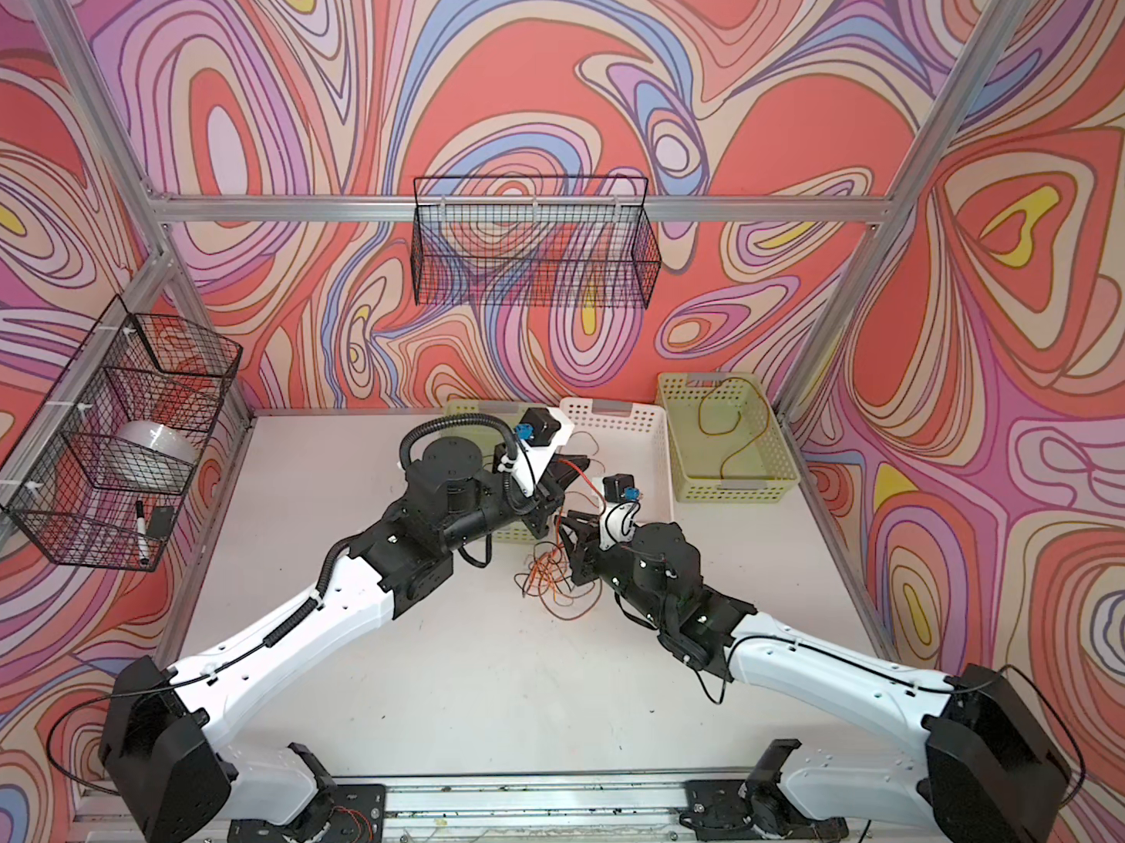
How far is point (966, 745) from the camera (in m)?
0.41
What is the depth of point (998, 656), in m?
0.75
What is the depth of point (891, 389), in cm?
94.7
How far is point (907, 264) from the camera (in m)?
0.94
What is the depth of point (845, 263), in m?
1.03
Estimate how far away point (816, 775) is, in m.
0.60
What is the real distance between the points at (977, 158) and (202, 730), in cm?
115.9
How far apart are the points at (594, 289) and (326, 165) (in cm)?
50.8
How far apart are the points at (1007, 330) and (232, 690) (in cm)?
98.4
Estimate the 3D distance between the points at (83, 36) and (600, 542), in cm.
94.7
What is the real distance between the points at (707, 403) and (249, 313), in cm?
96.9
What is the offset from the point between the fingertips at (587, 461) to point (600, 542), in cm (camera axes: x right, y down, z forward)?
2.2, 10.0, 3.4
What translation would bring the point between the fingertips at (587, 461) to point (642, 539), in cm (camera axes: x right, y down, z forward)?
5.2, 8.7, -5.0
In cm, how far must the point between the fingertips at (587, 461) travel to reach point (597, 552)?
12.2
